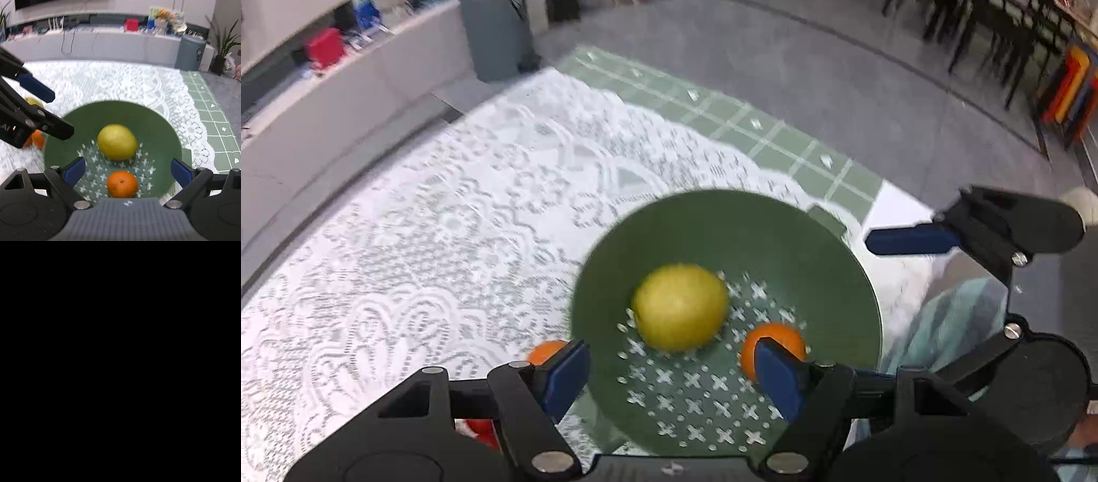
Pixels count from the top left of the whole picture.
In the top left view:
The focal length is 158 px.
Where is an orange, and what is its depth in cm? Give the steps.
Location: (123, 183)
Edges: (106, 184), (138, 184)
Size in the image = 138 − 106 = 32 px
Physical size ≈ 4.6 cm
Distance = focal length × physical size / size in the image = 158 × 4.6 / 32 = 22.7 cm
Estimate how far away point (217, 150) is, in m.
0.314
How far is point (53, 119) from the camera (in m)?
0.127
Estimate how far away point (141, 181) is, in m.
0.257
